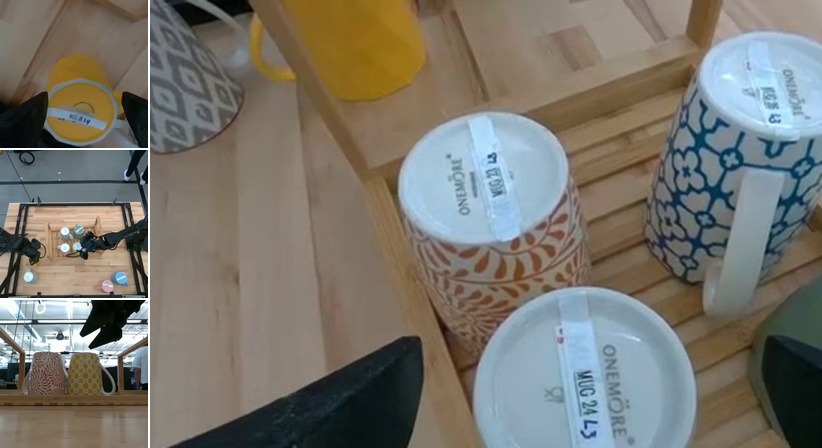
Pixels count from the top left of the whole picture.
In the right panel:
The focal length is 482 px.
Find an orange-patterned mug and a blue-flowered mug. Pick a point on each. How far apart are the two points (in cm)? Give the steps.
Orange-patterned mug: at (486, 194), depth ≈ 17.7 cm
Blue-flowered mug: at (758, 134), depth ≈ 18.6 cm
Difference in the image plane ≈ 10.7 cm
Depth difference = 18.6 − 17.7 = 0.9 cm
Total distance = √(difference in the image plane² + depth difference²) = √(10.7² + 0.9²) = 10.7 cm
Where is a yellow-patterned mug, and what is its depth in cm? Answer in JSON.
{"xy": [584, 390], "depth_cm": 13.8}
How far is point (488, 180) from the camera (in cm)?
18.0
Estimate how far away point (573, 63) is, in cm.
36.5
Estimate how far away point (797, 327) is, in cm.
19.8
